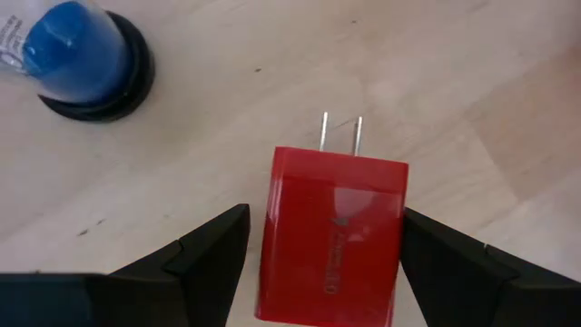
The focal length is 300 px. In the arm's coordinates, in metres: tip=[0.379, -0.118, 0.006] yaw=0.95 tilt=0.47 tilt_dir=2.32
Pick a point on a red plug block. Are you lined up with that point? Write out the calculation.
Red plug block: at (331, 241)
Going straight down, the gripper lands at: (320, 217)
Offset right in the image ~ 0.000 m
Offset up in the image ~ -0.006 m
Image right, in the arm's axes = (cos(yaw), sin(yaw)) = (cos(0.95), sin(0.95)) = (0.582, 0.813)
Image up, in the arm's axes = (-sin(yaw), cos(yaw)) = (-0.813, 0.582)
Move = offset right * image right + offset up * image up = 0.000 * (0.582, 0.813) + (-0.006) * (-0.813, 0.582) = (0.005, -0.003) m
Target = tip + move = (0.379, -0.118) + (0.005, -0.003) = (0.384, -0.121) m
Length of the move = sqrt(0.005**2 + (-0.003)**2) = 0.006 m
Lined up (within 0.02 m)? 0.006 < 0.02, so yes
